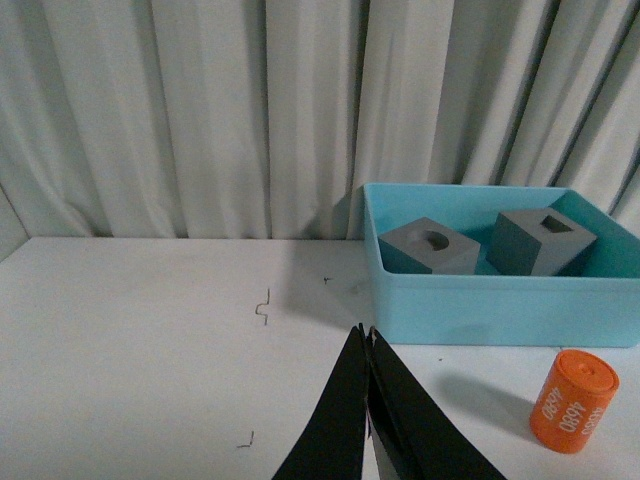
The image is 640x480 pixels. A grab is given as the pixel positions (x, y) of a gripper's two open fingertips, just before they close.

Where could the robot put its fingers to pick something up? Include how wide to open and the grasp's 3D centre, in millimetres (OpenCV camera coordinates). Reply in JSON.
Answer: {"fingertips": [[532, 371], [619, 421]], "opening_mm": 68, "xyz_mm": [215, 127, 336]}

